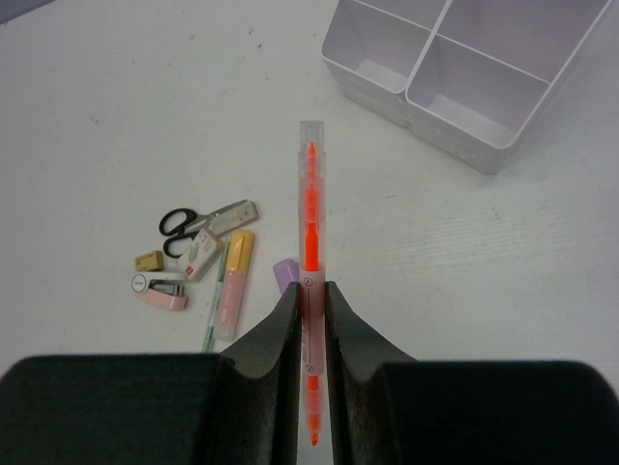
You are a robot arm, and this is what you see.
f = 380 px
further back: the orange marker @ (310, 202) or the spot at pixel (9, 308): The spot at pixel (9, 308).
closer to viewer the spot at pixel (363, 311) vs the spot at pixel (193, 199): The spot at pixel (363, 311).
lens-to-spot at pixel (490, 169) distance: 33.2cm.
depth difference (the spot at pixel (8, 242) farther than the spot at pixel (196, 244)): 13.0cm.
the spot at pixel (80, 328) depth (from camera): 47.8cm.
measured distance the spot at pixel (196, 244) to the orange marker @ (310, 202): 32.2cm.
